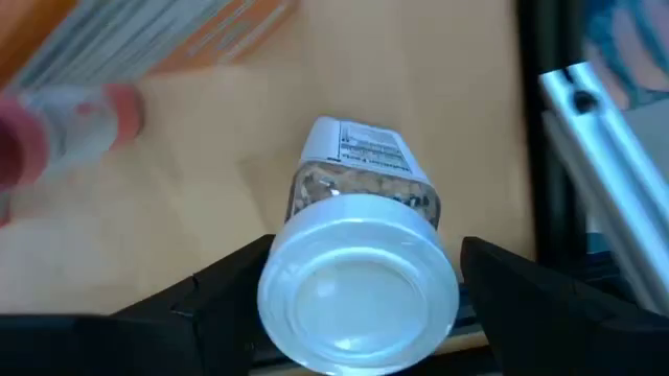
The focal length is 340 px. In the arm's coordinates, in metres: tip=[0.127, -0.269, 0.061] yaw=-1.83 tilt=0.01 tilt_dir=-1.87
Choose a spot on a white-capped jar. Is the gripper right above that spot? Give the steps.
White-capped jar: pixel (359, 286)
Going straight down, the gripper lands at: (368, 250)
Offset right in the picture ≈ -0.005 m
Offset up in the picture ≈ 0.008 m (measured in the arm's xy plane; from this camera angle, the point appears below the landing spot)
Picture right, in the arm's axes = (cos(yaw), sin(yaw)) = (cos(-1.83), sin(-1.83)) = (-0.256, -0.967)
Picture up, in the arm's axes = (-sin(yaw), cos(yaw)) = (0.967, -0.256)
Move = offset right × picture right + offset up × picture up = -0.005 × (-0.256, -0.967) + 0.008 × (0.967, -0.256) = (0.009, 0.003) m
Goal = tip + move = (0.127, -0.269) + (0.009, 0.003) = (0.136, -0.266) m
Length of the move = √(0.009² + 0.003²) = 0.009 m
Lined up (within 0.02 m)? 0.009 < 0.02, so yes
